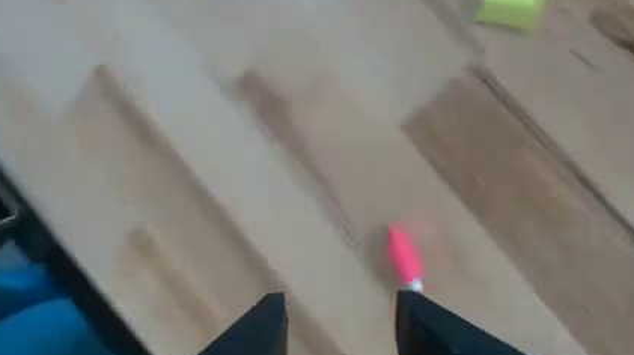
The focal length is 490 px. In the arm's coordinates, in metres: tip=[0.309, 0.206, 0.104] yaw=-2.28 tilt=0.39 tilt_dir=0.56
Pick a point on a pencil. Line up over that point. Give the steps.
Pencil: at (405, 259)
Where the gripper would land: (422, 216)
Offset right in the picture ≈ -0.005 m
Offset up in the picture ≈ -0.019 m
Picture right, in the arm's axes = (cos(yaw), sin(yaw)) = (cos(-2.28), sin(-2.28)) = (-0.651, -0.759)
Picture up, in the arm's axes = (-sin(yaw), cos(yaw)) = (0.759, -0.651)
Move = offset right * picture right + offset up * picture up = -0.005 * (-0.651, -0.759) + (-0.019) * (0.759, -0.651) = (-0.011, 0.016) m
Goal = tip + move = (0.309, 0.206) + (-0.011, 0.016) = (0.298, 0.222) m
Distance to move = sqrt((-0.011)^2 + 0.016^2) = 0.019 m
Lined up before the move (within 0.02 m)? 0.019 < 0.02, so yes
